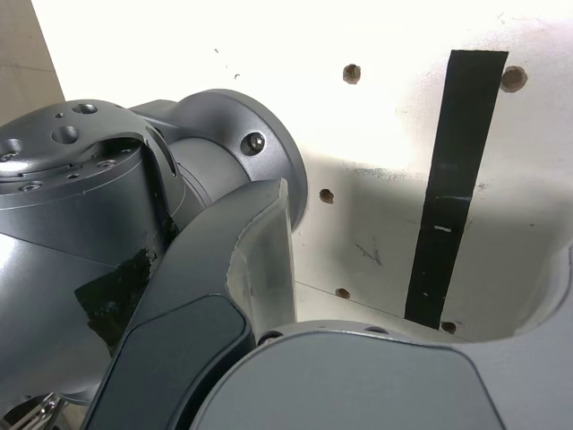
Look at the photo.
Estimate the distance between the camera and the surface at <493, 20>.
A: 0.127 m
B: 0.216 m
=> A
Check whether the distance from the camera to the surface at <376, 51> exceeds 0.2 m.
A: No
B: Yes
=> A
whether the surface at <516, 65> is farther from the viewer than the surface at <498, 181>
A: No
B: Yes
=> A
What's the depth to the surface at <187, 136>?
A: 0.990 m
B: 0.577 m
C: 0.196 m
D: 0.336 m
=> C
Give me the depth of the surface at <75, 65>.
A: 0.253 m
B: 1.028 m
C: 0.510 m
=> A
